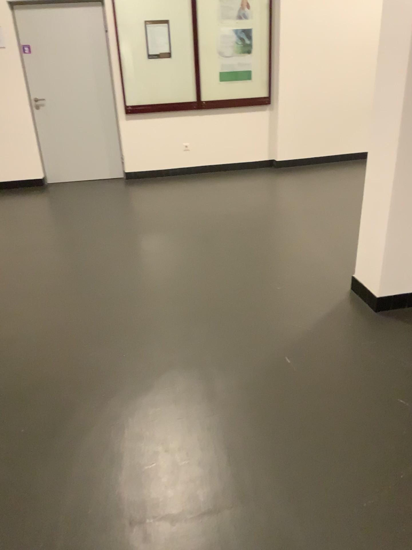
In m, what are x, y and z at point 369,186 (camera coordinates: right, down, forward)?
(0.91, -0.45, 2.49)

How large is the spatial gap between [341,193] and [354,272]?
232 centimetres

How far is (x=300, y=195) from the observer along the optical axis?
4.84m

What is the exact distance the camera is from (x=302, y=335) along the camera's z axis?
2449 millimetres

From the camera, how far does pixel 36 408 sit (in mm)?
2029

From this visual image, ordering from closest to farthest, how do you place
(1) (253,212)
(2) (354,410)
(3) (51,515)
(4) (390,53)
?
(3) (51,515) → (2) (354,410) → (4) (390,53) → (1) (253,212)

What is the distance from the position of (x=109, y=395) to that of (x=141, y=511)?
2.10 ft

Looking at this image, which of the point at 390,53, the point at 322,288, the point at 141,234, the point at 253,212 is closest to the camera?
the point at 390,53

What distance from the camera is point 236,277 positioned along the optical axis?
123 inches

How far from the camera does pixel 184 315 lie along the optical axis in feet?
8.83

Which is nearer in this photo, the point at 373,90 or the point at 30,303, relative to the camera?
the point at 373,90

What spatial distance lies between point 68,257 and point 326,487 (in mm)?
2657

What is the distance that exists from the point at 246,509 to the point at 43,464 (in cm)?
80

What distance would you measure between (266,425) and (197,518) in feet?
1.61

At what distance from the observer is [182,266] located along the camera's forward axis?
3332 millimetres

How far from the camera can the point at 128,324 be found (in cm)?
263

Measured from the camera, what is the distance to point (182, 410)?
1977 mm

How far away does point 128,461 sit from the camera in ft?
5.67

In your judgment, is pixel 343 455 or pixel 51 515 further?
pixel 343 455

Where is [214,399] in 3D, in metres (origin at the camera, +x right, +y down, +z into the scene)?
(0.04, 0.59, 2.03)

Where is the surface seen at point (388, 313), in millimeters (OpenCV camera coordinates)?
(1051, 256, 2588)

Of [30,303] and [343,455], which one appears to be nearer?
[343,455]

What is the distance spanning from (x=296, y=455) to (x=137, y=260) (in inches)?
83.5
